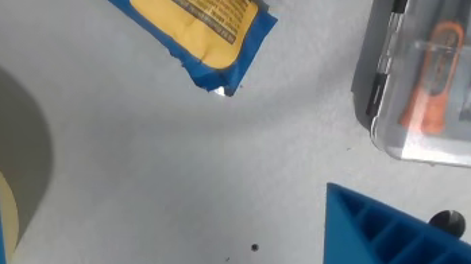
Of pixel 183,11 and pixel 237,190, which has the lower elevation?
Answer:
Pixel 237,190
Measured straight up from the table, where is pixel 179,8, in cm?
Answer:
About 2.8 centimetres
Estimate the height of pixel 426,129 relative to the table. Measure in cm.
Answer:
About 1.8 centimetres
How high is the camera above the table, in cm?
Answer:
About 33.9 centimetres
